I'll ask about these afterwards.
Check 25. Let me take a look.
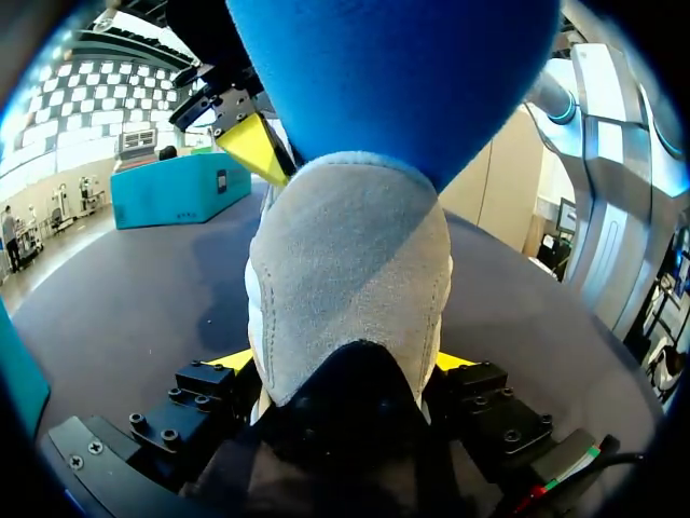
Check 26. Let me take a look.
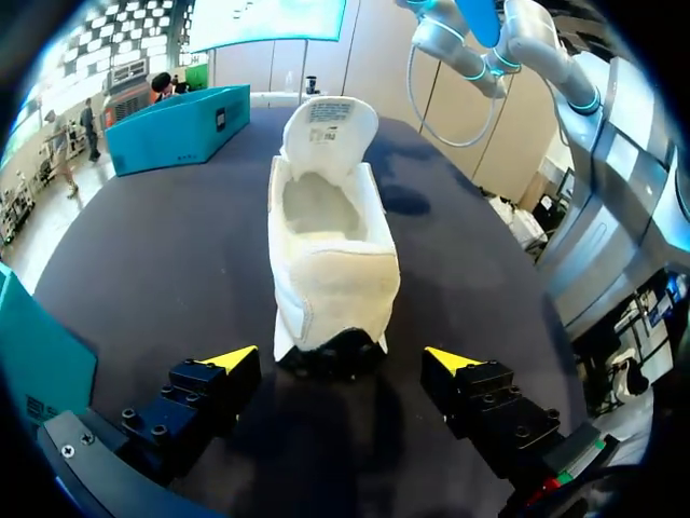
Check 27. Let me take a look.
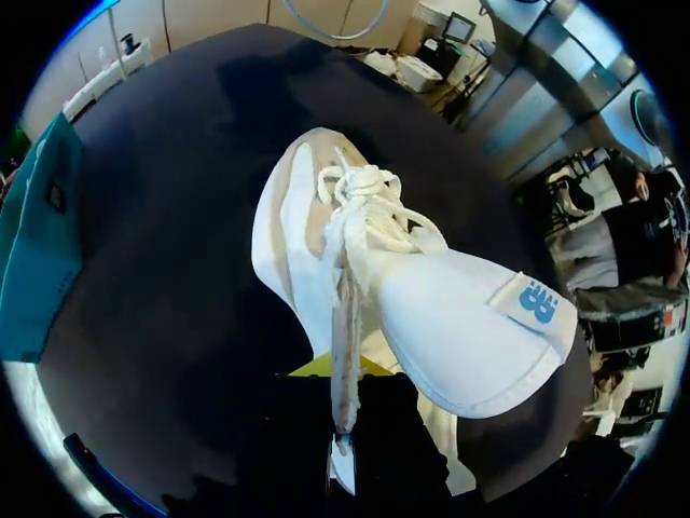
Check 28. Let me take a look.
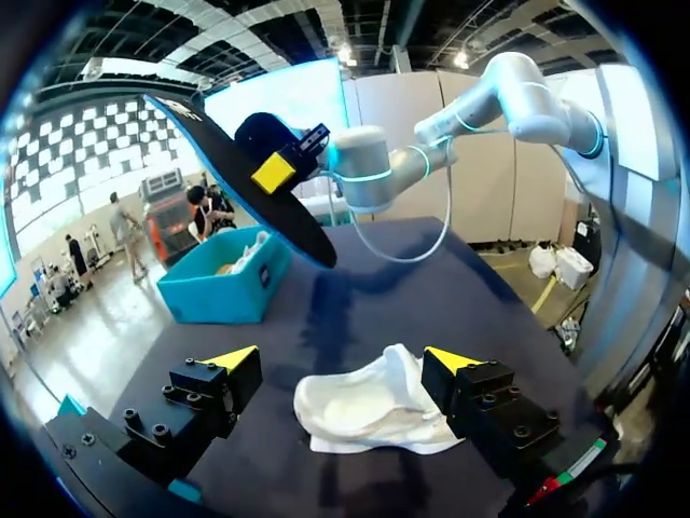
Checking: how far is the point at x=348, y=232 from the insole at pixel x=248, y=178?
84.0 cm.
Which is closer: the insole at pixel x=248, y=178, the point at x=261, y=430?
The insole at pixel x=248, y=178.
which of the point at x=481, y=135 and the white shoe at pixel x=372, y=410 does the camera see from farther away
The point at x=481, y=135.
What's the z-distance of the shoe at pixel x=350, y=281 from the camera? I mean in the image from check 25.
5.9 cm.
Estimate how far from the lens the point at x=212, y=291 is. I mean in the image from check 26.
20.1 cm.
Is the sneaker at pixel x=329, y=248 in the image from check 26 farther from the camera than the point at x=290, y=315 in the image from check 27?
Nope.
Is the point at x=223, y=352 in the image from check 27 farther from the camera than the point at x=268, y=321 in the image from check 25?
Yep.
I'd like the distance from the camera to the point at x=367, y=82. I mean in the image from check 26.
160.8 cm.
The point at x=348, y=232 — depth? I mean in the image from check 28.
98.6 cm.
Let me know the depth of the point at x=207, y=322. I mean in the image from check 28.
51.7 cm.
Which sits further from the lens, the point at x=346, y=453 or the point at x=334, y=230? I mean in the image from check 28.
The point at x=334, y=230.
